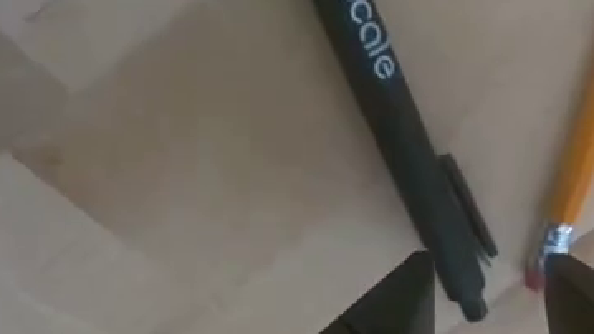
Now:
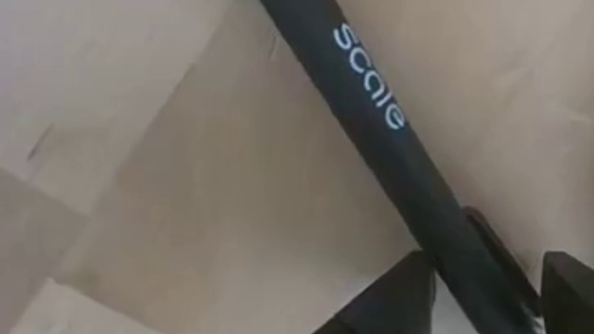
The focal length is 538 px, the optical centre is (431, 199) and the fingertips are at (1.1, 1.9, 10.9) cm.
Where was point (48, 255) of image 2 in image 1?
[15, 128]
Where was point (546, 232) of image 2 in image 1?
[493, 209]
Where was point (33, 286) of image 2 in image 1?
out of view
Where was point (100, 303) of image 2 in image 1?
[52, 188]
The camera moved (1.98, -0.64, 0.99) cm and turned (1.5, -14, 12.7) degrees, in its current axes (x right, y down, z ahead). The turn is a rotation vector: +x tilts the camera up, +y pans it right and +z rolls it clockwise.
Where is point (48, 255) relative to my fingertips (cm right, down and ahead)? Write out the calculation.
Same point in image 1: (15, 128)
Lens distortion: small
With the camera's turn undone = (15, 128) rotated by (-1.5, 14, -12.7) degrees = (191, 218)
Disparity in x = 191 - 48 = 143 px
Pixels from centre = 191 - 431 = -240 px
Depth = (focal length * move right - pixels from centre * move ahead) / disparity = (538 * 1.98 - (-240) * 0.99) / 143 = (1065.24 - (-237.6)) / 143 = 1302.84 / 143 = 9.1 cm
Right of the camera = (x - centre x) * depth / focal length = (48 - 431) * 9.1 / 538 = -6.5 cm
Down from the camera = (y - centre y) * depth / focal length = (255 - 199) * 9.1 / 538 = 0.9 cm
Offset = (right, down, depth) - fingertips = (-6.5, 0.9, 9.1) - (1.1, 1.9, 10.9) = (-7.6, -1.0, -1.8) cm
Between the fingers? no
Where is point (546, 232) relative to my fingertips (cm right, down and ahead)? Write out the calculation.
Same point in image 1: (493, 209)
Lens distortion: small
With the camera's turn undone = (493, 209) rotated by (-1.5, 14, -12.7) degrees = (634, 194)
Disparity in x = 634 - 546 = 88 px
Pixels from centre = 634 - 431 = 203 px
Depth = (focal length * move right - pixels from centre * move ahead) / disparity = (538 * 1.98 - 203 * 0.99) / 88 = (1065.24 - 200.97) / 88 = 864.27 / 88 = 9.8 cm
Right of the camera = (x - centre x) * depth / focal length = (546 - 431) * 9.8 / 538 = 2.1 cm
Down from the camera = (y - centre y) * depth / focal length = (232 - 199) * 9.8 / 538 = 0.6 cm
Offset = (right, down, depth) - fingertips = (2.1, 0.6, 9.8) - (1.1, 1.9, 10.9) = (1.0, -1.3, -1.1) cm
Between the fingers? maybe
